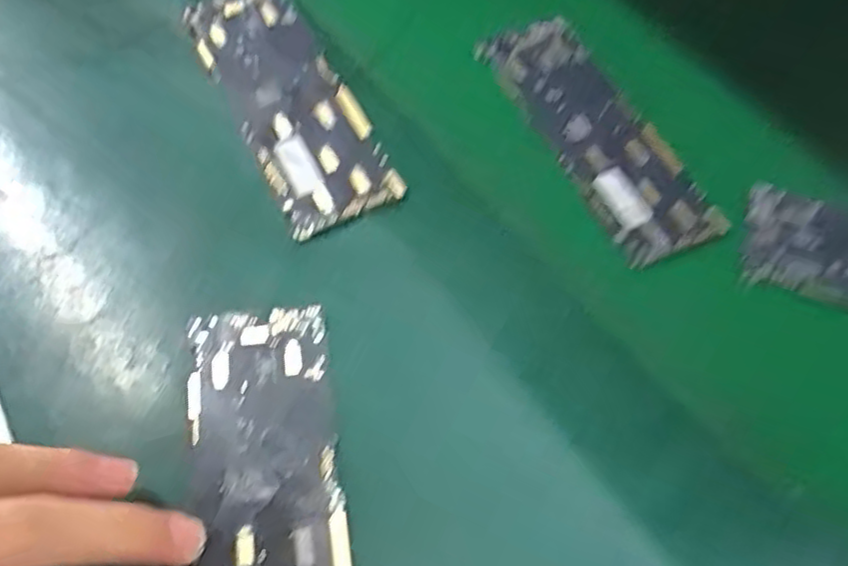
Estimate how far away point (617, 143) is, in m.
0.29
